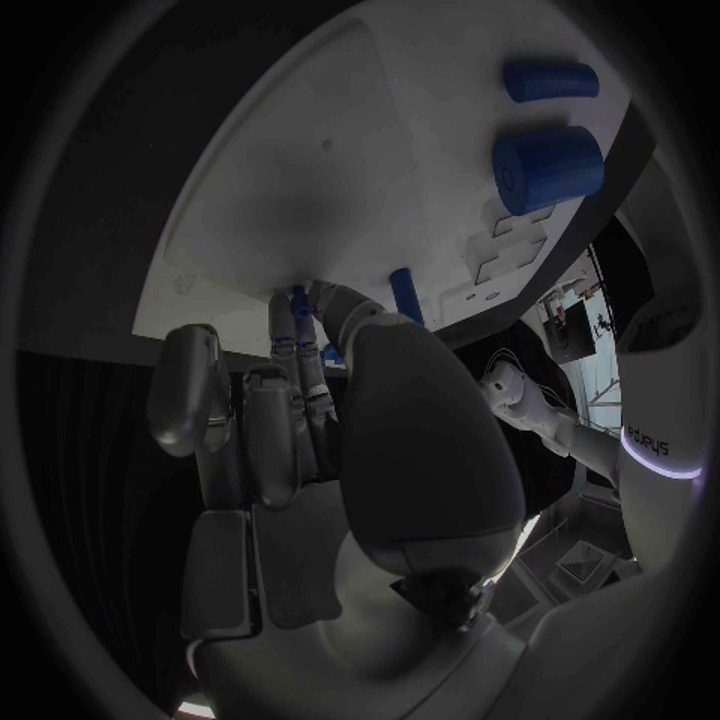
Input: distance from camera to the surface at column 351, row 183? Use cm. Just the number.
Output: 7.1
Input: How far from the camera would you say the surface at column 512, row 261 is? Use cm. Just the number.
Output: 14.3
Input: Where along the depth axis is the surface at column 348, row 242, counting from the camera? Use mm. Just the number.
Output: 101
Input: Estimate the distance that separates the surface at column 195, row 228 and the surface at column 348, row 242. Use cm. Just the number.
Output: 7.5
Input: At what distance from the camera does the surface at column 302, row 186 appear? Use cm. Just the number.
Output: 6.6
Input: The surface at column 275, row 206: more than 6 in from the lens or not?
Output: No.
